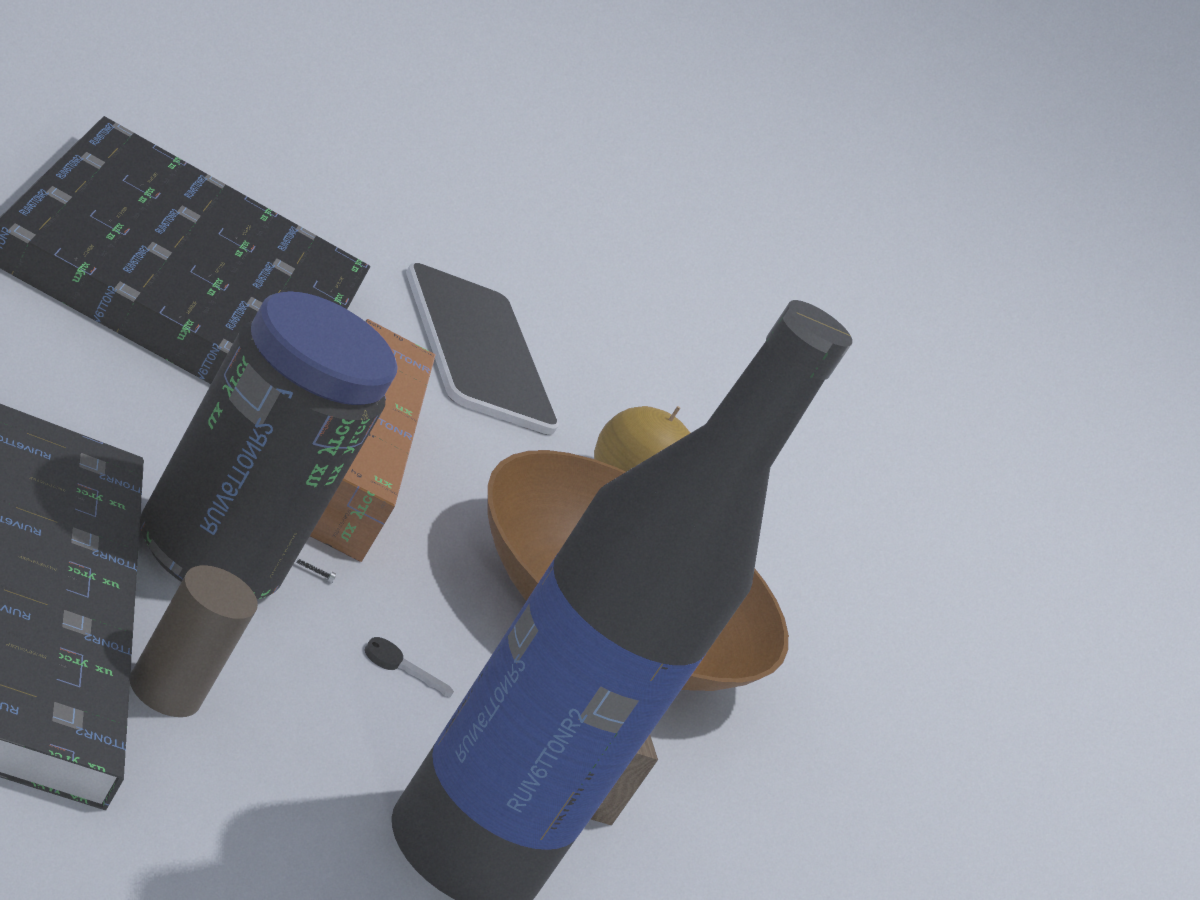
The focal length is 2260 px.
Looking at this photo, what's the depth of the bottle at (609, 635)?
0.93 m.
how far away is the phone at (481, 349) from the camera in this shot
1.44 m.
Ranking the spot at pixel (755, 259) and the box at (162, 248) by distance from the camera, which comes out farther?
The spot at pixel (755, 259).
checking depth order, the key at (395, 660) or the spot at pixel (1146, 882) nearer the camera?
The key at (395, 660).
